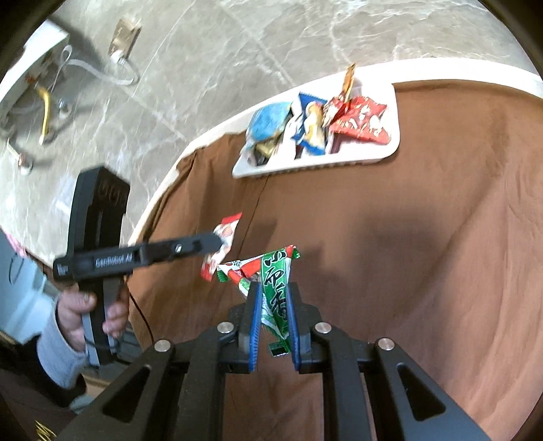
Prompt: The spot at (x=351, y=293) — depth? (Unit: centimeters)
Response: 16.6 centimeters

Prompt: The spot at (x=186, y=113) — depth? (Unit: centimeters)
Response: 51.1 centimeters

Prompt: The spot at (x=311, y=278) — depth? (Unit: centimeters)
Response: 19.8 centimeters

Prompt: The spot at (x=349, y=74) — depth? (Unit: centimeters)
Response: 22.9 centimeters

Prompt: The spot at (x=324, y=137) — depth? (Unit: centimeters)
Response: 25.9 centimeters

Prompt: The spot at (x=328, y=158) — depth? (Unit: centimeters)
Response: 22.7 centimeters

